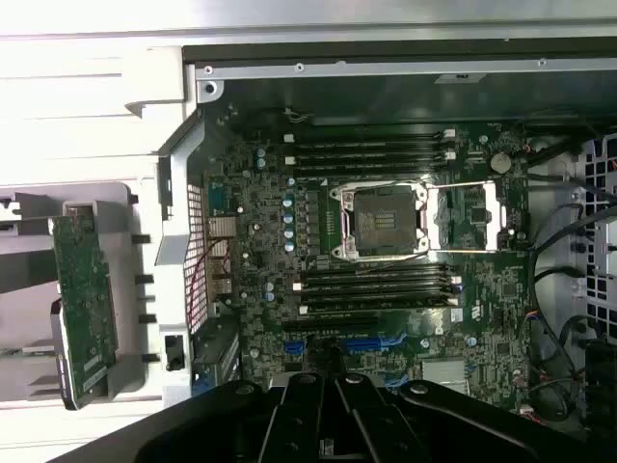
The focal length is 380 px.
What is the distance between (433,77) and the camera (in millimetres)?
238

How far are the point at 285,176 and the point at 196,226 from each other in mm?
101

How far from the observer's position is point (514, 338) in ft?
1.212

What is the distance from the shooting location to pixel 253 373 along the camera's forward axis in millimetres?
364

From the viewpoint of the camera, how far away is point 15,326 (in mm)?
368

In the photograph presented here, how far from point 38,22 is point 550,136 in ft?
1.684

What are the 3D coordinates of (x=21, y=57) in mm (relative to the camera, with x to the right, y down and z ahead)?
(-277, -173, 364)

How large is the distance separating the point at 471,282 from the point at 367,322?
0.108 m

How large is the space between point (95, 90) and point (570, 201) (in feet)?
1.588

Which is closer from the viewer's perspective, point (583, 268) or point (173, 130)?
point (173, 130)

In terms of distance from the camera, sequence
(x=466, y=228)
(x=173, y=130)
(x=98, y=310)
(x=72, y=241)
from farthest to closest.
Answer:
(x=466, y=228), (x=98, y=310), (x=72, y=241), (x=173, y=130)

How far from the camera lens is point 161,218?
0.730 ft

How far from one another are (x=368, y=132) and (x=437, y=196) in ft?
0.285

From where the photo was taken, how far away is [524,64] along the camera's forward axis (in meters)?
0.211

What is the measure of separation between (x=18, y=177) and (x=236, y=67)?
29.7cm

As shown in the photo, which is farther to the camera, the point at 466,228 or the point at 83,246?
the point at 466,228

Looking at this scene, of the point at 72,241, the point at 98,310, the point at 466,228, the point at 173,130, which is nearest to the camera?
the point at 173,130

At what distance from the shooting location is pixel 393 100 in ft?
0.930

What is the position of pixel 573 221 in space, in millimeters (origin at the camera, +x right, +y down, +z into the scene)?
(263, -14, 372)

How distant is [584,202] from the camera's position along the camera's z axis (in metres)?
0.372

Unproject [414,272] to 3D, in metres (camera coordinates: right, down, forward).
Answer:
(0.101, 0.035, 0.361)

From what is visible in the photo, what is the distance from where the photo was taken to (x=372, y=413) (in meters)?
0.089
